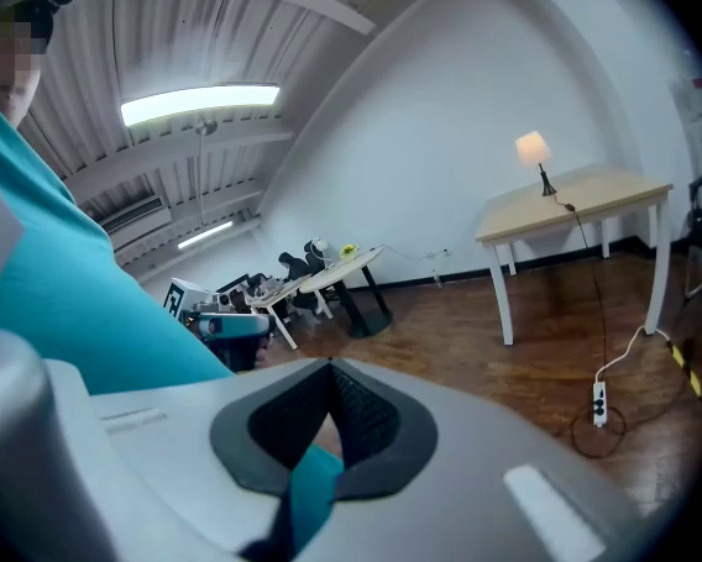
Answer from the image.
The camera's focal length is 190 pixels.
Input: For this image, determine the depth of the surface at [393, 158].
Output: 2.01 metres
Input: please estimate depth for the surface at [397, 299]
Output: 2.54 metres
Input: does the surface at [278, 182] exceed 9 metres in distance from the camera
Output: no
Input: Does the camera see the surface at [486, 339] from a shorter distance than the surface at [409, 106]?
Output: yes
